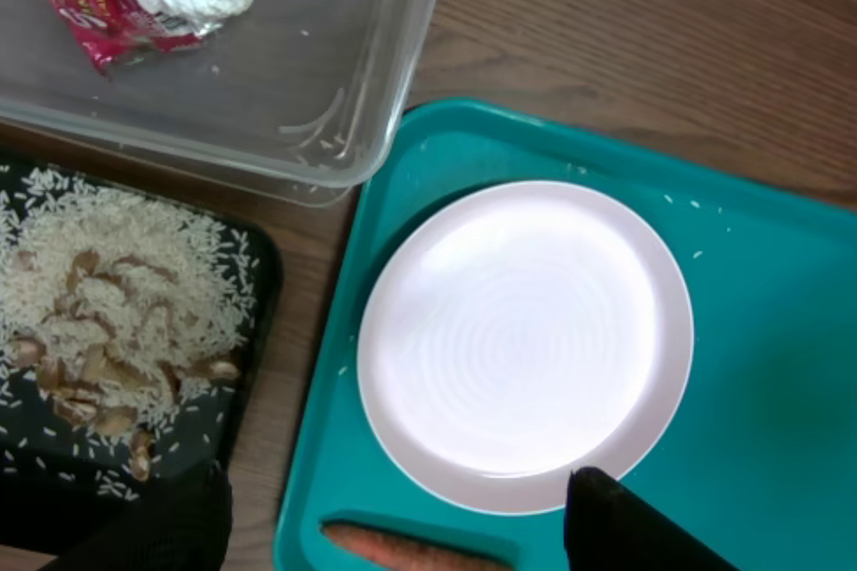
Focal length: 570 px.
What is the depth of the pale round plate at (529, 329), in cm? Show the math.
Real size ≈ 18.6 cm
Edge pixels: (371, 423), (678, 269)
Size in pixels = sqrt((678 - 371)^2 + (423 - 269)^2) = 343 px
Depth = focal length * real size / size in pixels = 570 * 18.6 / 343 = 30.9 cm
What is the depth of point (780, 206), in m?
0.323
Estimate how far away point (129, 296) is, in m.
0.285
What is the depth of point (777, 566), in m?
0.375
